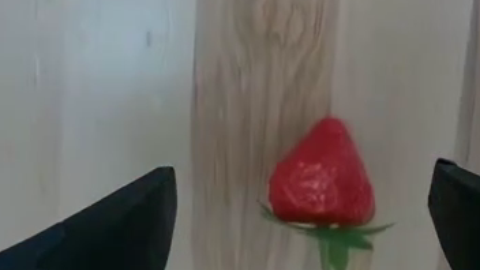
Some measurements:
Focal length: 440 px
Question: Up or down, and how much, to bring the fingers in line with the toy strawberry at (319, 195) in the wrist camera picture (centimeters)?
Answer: down 0.9 cm

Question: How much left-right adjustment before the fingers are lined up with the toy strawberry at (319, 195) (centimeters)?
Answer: right 0.6 cm

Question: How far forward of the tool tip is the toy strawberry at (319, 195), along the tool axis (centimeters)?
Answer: 0.9 cm

